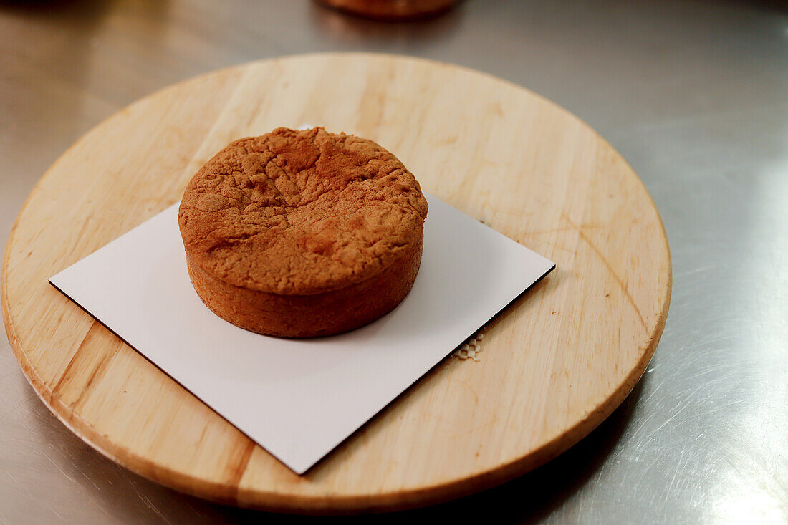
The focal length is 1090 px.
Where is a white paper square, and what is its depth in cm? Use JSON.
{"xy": [317, 368], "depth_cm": 62.4}
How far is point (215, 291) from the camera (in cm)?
63.5
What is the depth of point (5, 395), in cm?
68.7
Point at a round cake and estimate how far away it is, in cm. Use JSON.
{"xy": [304, 232], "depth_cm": 64.0}
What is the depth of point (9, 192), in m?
0.849
